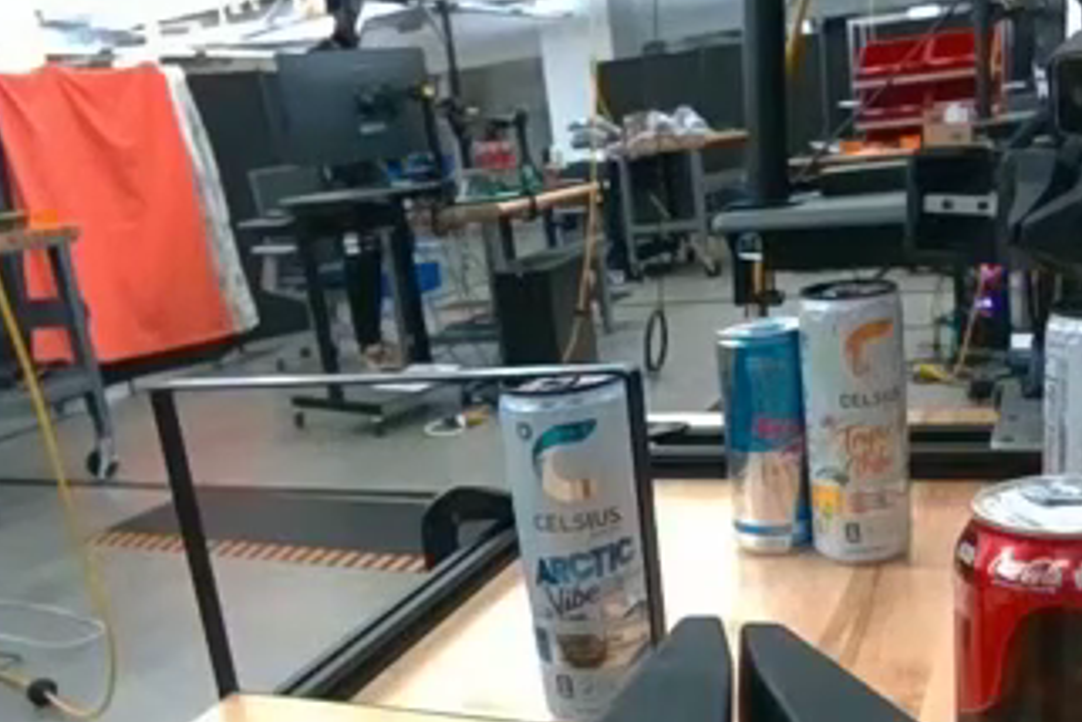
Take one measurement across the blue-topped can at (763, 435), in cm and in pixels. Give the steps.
True size ≈ 13.6 cm
Edge pixels: (758, 322), (770, 551)
Apparent size = √((770 − 758)² + (551 − 322)²) = 229 px
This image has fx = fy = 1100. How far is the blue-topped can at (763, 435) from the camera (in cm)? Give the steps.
Depth = focal length × true size / apparent size = 1100 × 13.6 / 229 = 65.3 cm
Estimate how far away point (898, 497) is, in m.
0.62
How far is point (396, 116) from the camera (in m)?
4.39
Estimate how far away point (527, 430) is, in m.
0.44
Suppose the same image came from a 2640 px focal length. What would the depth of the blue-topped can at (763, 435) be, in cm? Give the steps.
Depth = focal length × true size / apparent size = 2640 × 13.6 / 229 = 156.8 cm
